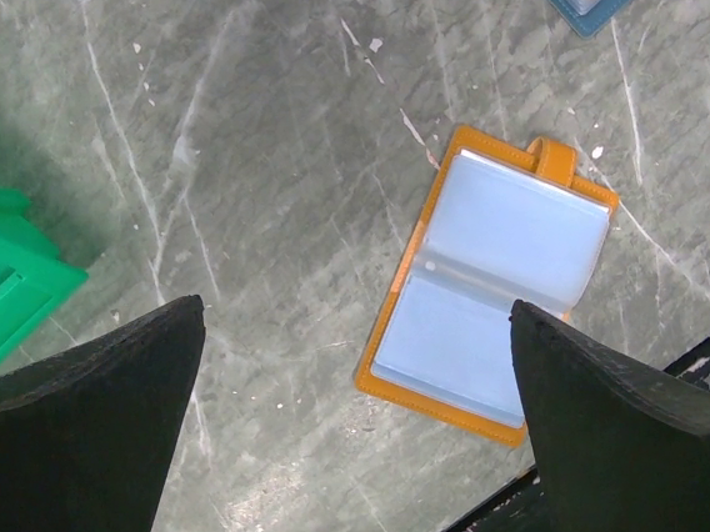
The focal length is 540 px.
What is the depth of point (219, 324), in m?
0.297
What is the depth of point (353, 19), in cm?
29.6
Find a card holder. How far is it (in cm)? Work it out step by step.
Position in the image: (458, 286)
Endpoints: (434, 417), (547, 138)
Size in pixels = √((547 - 434)² + (417 - 138)²) = 301 px
Actual size ≈ 16.8 cm
Distance = focal length · actual size / size in pixels = 540 · 16.8 / 301 = 30.1 cm
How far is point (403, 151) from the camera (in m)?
0.303
